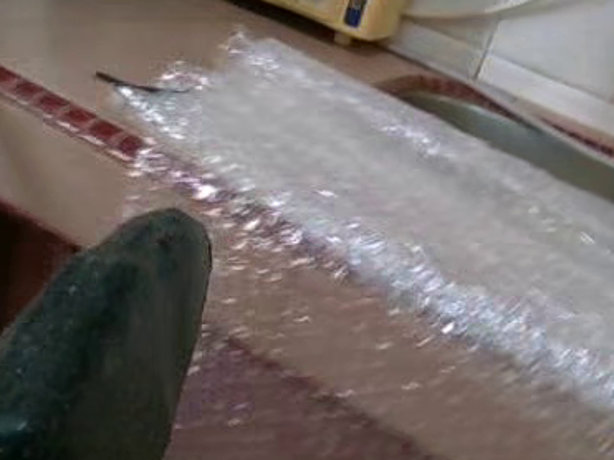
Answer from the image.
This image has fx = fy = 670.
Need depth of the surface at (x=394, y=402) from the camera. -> Depth: 29.7 cm.
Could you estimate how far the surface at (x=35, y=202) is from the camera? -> Its depth is about 39.2 cm.
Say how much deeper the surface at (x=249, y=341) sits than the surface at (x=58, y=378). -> Around 27.3 cm deeper.
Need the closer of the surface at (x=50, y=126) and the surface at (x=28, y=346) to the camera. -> It's the surface at (x=28, y=346).
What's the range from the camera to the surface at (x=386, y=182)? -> Around 34.4 cm.
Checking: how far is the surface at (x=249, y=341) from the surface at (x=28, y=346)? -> Roughly 27.3 cm in a straight line.
